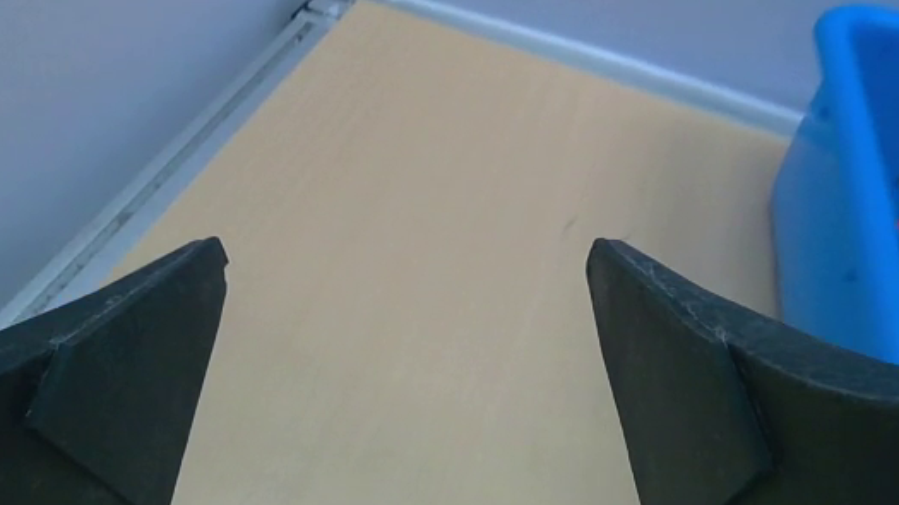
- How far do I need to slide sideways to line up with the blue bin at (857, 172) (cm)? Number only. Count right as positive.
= +19.1
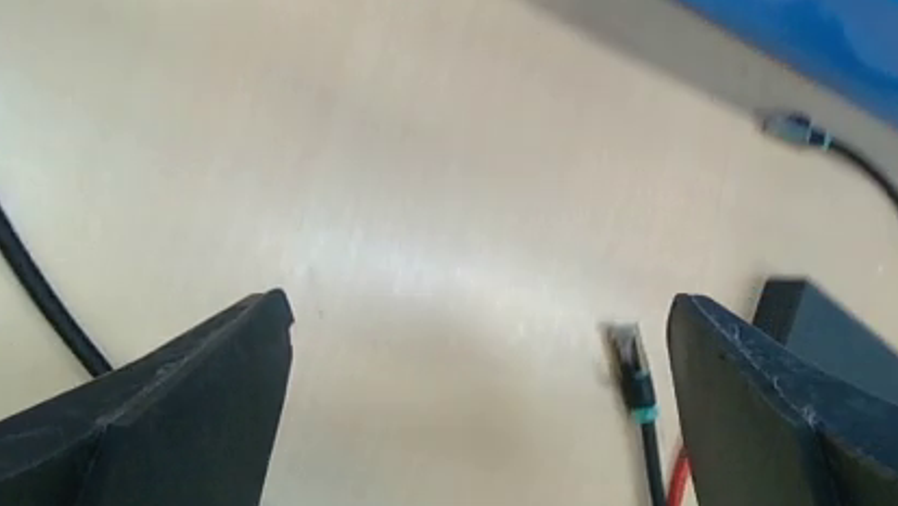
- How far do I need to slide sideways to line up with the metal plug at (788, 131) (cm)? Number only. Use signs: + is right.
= +14.3
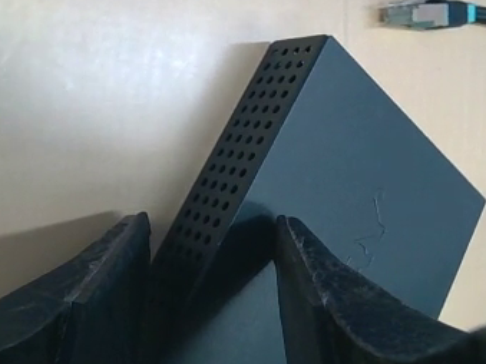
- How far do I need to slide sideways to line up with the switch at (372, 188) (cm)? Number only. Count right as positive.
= +4.8
